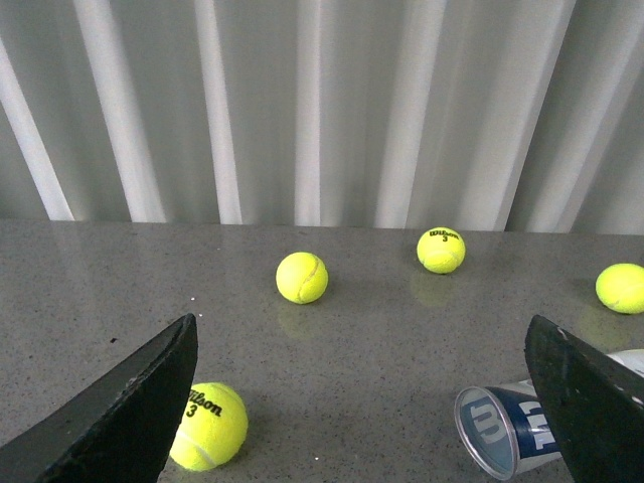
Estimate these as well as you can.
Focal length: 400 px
The camera sees the ball at column 215, row 428 at a depth of 31.1 cm.
Seen from the camera, the point at column 430, row 108 lies at a depth of 60.9 cm.
The distance separating the ball at column 215, row 428 and the point at column 196, row 458 is roughly 2.6 cm.
A string stretched from the point at column 573, row 230 to the point at column 163, row 73 would measure 75.5 cm.
Looking through the camera, the point at column 163, row 73 is about 59.0 cm away.
The camera is separated from the point at column 508, row 39 by 56.5 cm.
As the crow flies, the point at column 508, row 39 to the point at column 430, row 108 is 13.8 cm.
